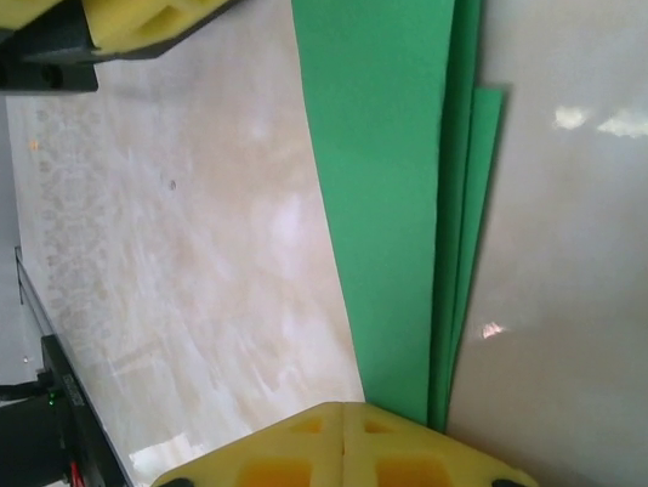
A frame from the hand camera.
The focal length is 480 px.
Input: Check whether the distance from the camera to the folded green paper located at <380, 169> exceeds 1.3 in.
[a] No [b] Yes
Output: b
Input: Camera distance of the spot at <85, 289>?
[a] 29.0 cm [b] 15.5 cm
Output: a
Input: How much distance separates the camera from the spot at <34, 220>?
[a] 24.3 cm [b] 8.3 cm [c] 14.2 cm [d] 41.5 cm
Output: d
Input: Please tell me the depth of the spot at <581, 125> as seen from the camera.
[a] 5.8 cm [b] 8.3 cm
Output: a
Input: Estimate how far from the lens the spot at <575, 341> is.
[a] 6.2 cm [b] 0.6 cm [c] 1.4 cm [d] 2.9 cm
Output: a
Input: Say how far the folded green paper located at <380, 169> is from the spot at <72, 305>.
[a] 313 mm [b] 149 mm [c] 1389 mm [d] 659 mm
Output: a
